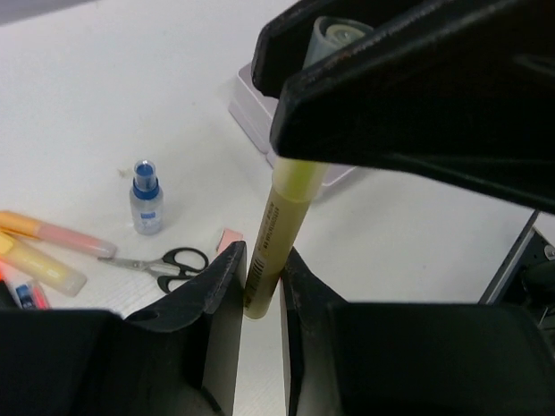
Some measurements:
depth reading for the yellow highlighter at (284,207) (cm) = 9.4
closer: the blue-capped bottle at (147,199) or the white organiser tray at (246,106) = blue-capped bottle
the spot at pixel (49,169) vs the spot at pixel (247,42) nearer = spot at pixel (49,169)
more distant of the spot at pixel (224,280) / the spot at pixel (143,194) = spot at pixel (143,194)
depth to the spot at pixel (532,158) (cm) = 6.8
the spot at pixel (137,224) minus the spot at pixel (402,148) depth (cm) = 31.2
